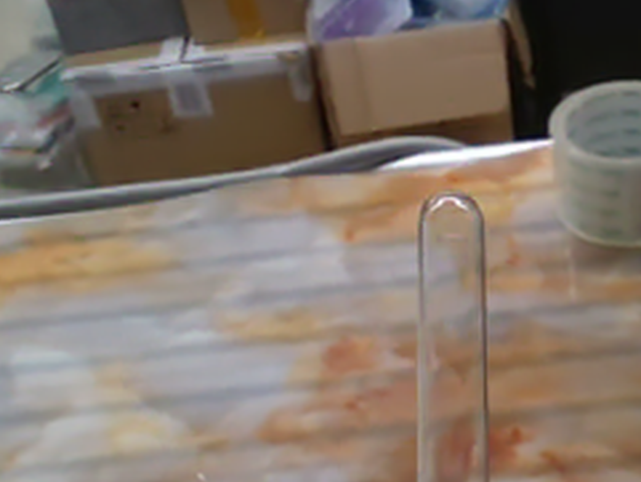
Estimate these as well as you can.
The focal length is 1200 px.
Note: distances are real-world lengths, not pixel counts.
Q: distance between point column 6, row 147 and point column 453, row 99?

83.8 cm.

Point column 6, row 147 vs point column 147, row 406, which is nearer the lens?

Point column 147, row 406.

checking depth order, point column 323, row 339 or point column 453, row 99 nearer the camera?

Point column 323, row 339.

